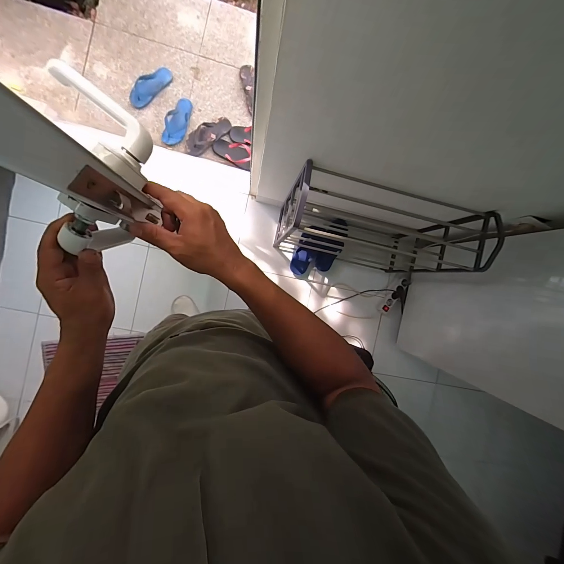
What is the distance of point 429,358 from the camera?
1305mm

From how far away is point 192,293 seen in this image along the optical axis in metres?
1.33

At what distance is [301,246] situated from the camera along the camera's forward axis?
4.130 ft

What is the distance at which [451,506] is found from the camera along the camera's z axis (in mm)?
183

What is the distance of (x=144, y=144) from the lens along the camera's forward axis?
26.7 cm

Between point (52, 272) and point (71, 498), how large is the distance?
8.23 inches

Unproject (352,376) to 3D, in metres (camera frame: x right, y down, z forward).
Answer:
(0.091, 0.122, 0.343)

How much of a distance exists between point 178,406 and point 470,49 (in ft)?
3.02

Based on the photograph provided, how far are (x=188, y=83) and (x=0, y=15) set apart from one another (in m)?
0.89

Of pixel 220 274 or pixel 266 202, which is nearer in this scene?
pixel 220 274

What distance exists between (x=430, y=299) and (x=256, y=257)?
32.86 inches

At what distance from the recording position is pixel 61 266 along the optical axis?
0.28 meters

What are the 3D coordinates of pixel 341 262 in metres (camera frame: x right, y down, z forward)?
(0.304, -0.100, 1.348)

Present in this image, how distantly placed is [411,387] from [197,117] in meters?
1.84

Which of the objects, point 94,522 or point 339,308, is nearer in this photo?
point 94,522

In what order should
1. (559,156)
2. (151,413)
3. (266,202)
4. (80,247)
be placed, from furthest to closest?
(266,202) → (559,156) → (80,247) → (151,413)

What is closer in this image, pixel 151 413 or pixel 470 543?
pixel 470 543

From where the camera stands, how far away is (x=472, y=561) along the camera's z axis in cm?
15.2

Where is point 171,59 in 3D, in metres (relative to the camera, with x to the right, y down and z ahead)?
(-0.545, -1.094, 1.308)

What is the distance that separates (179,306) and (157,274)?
21.0 centimetres

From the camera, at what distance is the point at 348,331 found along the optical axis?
139.5cm

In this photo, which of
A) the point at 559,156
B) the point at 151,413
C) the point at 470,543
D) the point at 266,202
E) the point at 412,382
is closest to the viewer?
the point at 470,543

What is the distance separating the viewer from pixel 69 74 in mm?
259
